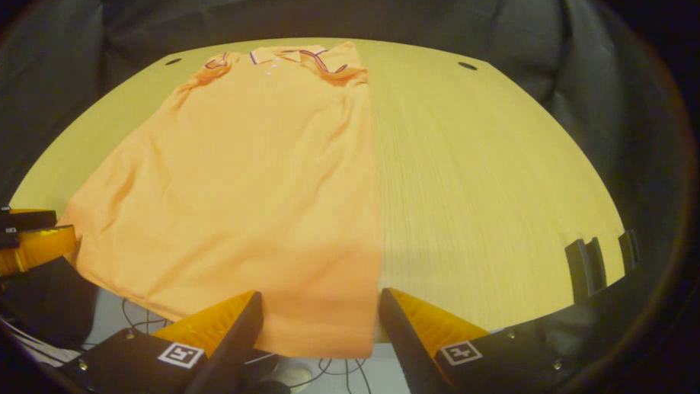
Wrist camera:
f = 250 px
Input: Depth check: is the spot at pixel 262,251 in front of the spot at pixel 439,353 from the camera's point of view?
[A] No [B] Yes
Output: A
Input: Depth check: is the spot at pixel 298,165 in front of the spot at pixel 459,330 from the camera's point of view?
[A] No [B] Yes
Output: A
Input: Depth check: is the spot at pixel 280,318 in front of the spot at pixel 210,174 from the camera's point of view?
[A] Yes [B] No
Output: A
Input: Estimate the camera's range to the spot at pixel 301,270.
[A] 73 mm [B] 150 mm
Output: B
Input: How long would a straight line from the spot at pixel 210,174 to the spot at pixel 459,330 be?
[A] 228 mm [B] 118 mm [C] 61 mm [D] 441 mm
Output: A
